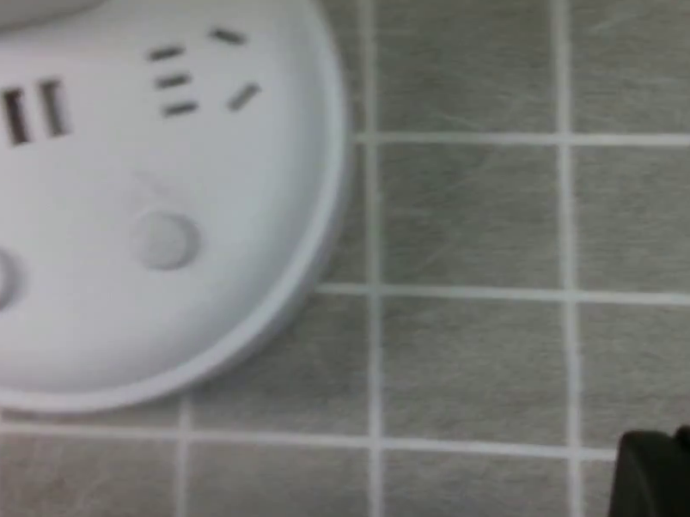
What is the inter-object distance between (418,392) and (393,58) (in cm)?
8.4

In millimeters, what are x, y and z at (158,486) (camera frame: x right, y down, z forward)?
(-46, 57, 196)

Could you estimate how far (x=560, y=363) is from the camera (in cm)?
18.7

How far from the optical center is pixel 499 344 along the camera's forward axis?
189 millimetres

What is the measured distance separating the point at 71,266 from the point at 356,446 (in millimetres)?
78

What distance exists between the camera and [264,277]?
17.0 cm

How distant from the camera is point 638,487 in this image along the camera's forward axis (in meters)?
0.093

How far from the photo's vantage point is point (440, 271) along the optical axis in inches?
7.56

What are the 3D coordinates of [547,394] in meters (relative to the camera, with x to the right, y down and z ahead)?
(0.049, 0.033, 0.187)

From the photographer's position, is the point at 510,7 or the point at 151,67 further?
the point at 510,7

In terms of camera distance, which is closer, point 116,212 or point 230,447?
point 116,212

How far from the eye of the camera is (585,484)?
0.184 m

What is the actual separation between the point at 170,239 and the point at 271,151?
0.095 feet

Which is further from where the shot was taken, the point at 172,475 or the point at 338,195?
the point at 172,475

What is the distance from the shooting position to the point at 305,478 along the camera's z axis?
0.192m

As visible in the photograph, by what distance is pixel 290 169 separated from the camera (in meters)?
0.171

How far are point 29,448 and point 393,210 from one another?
11.0cm

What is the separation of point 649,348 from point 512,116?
66 mm

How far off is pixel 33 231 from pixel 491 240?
10.5 cm

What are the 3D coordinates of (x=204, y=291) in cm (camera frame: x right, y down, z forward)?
(-3.0, 0.7, 16.9)

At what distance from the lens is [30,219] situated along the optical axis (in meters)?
0.175
